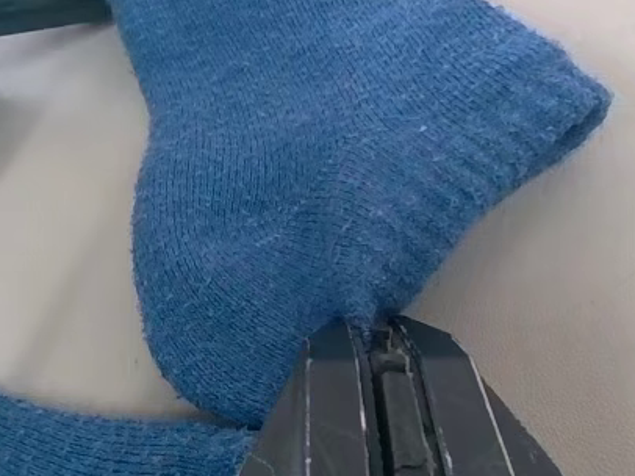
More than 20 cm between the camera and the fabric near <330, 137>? No.
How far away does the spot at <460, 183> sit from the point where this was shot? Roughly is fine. 10 cm.
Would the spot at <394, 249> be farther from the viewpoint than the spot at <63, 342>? No.
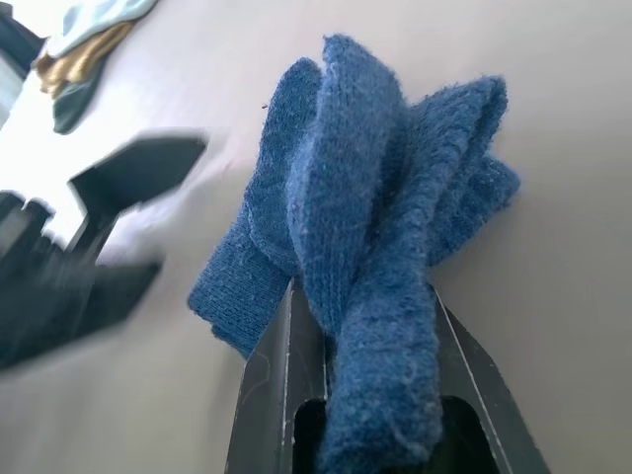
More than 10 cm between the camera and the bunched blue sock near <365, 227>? No.
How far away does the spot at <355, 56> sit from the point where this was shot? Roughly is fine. 7 cm.
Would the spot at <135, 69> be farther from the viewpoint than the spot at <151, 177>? Yes.
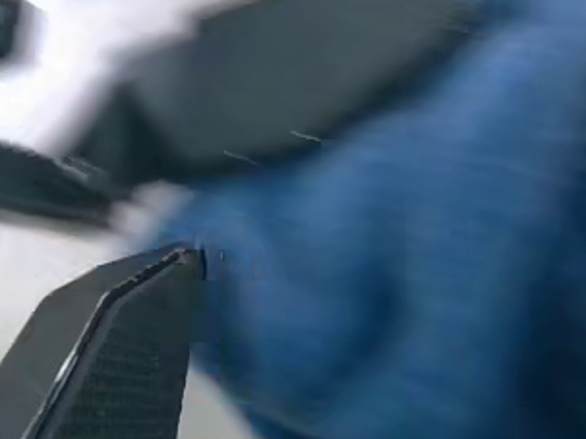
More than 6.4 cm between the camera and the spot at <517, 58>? Yes.
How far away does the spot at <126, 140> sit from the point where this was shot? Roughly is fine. 14 cm.
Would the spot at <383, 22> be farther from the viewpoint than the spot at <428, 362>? Yes.
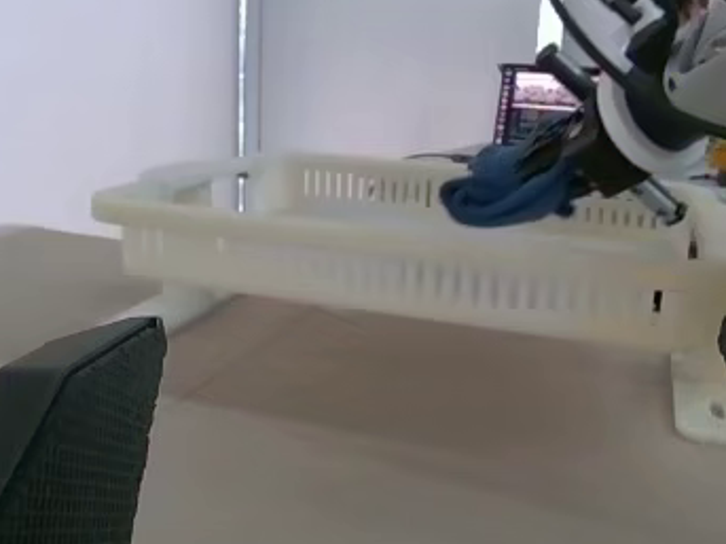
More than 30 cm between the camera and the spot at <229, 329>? Yes.
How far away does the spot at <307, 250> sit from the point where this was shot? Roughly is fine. 42 cm.
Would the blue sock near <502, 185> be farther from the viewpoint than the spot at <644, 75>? Yes.
